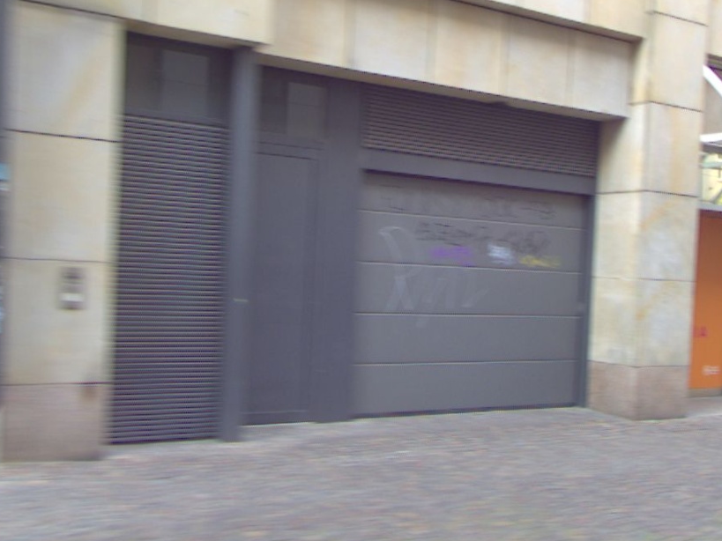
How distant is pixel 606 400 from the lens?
9503 mm

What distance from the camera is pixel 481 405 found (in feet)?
29.9

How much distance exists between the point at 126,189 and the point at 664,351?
6022 mm

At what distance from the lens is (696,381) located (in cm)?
1153

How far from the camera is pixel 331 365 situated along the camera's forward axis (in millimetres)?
8086

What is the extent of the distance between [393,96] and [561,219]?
2588 millimetres

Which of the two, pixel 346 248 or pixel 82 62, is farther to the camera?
pixel 346 248

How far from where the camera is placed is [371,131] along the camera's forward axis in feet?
27.1

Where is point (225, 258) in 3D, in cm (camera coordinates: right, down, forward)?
(-111, -9, 701)

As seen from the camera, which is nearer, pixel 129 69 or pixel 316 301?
pixel 129 69

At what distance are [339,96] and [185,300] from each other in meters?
2.37

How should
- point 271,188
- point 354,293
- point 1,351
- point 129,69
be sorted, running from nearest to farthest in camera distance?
point 1,351 < point 129,69 < point 271,188 < point 354,293

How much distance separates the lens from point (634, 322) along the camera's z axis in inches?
364

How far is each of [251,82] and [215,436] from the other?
293 centimetres

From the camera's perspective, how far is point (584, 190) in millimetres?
9842

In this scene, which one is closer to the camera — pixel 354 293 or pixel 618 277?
pixel 354 293

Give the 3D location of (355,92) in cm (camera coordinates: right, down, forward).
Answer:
(-6, -159, 811)

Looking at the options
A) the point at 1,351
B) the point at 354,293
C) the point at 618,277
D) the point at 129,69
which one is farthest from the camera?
the point at 618,277

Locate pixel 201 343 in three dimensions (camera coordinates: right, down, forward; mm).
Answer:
(-1294, 565, 6943)

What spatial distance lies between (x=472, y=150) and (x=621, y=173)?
5.79 feet

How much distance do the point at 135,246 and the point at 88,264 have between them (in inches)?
23.1

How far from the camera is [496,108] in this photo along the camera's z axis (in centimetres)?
906

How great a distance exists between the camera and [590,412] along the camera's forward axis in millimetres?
9147
